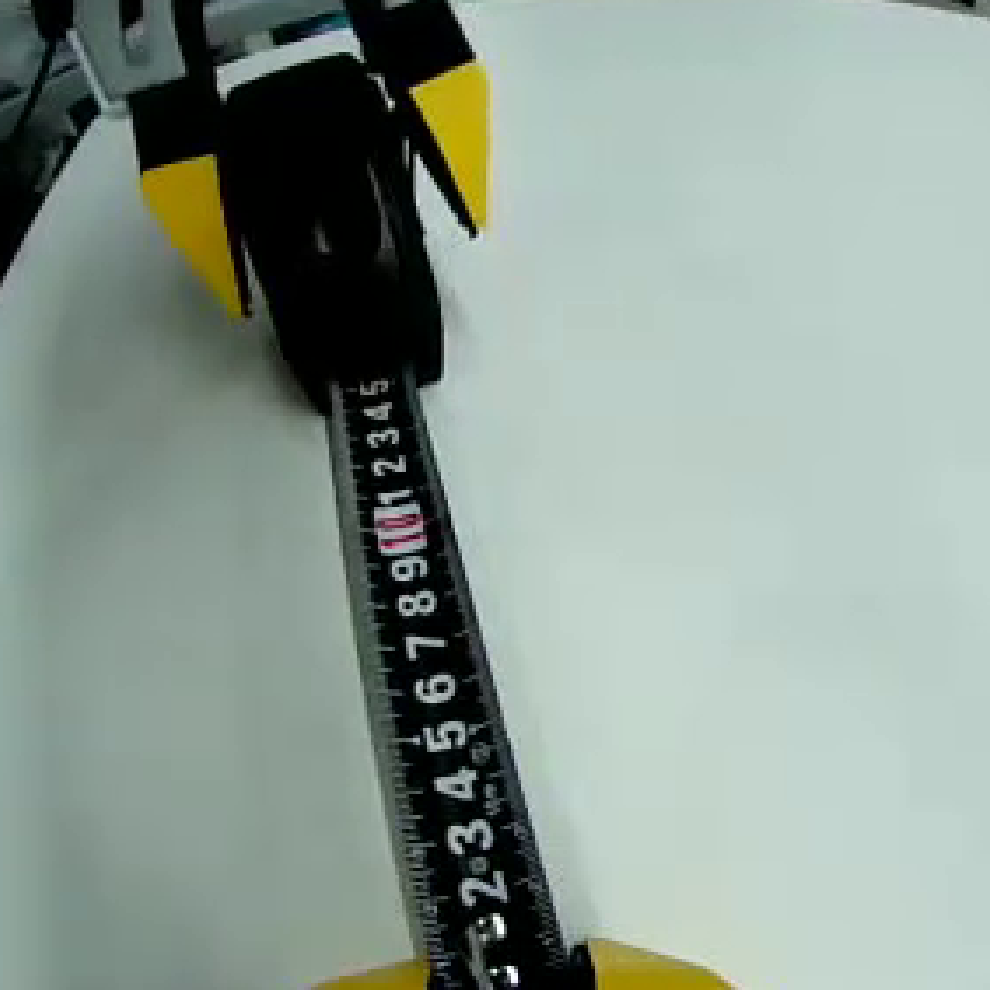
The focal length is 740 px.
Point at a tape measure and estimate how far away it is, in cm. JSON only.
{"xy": [463, 837], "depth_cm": 12.9}
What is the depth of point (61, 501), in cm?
19.4
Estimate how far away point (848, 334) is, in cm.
20.1
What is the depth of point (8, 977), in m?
0.126
